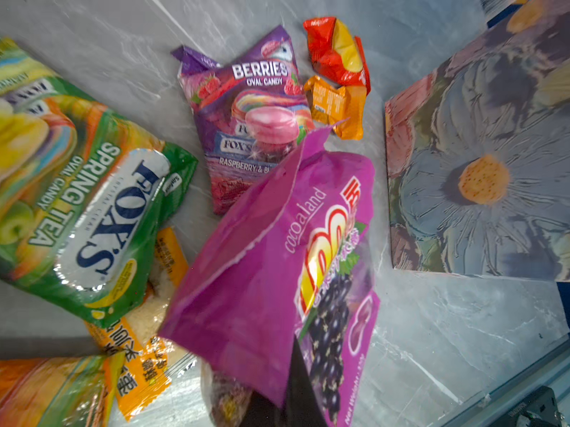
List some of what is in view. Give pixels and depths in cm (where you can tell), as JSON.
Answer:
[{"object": "red sachet", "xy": [334, 52], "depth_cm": 27.3}, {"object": "purple grape bag", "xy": [282, 266]}, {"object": "yellow-green bag", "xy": [61, 185], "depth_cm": 14.8}, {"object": "paper bag", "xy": [504, 166], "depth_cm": 18.5}, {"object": "orange sachet", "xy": [338, 104], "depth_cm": 28.1}]

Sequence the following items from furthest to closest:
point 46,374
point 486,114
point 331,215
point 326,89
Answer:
point 326,89 > point 486,114 > point 46,374 > point 331,215

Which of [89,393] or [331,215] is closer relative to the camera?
[331,215]

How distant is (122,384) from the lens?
0.162 metres

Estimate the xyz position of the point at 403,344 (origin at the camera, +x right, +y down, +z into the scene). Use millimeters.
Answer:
(138, 143, 284)

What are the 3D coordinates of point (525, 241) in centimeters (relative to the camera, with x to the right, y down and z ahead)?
(17.2, 1.8, 17.3)

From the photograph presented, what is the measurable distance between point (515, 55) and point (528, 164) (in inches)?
3.13

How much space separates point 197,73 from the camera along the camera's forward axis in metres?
0.201

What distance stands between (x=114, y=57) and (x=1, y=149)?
0.111m

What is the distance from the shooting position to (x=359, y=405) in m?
0.247

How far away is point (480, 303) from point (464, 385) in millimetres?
110

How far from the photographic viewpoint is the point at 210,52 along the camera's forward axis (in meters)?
0.242

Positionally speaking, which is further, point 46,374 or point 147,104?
point 147,104

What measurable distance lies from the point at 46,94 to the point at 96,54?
64 mm

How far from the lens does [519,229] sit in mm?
176

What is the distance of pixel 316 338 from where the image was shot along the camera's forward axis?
0.116 metres

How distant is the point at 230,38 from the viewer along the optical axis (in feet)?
0.833

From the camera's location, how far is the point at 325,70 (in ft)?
0.936
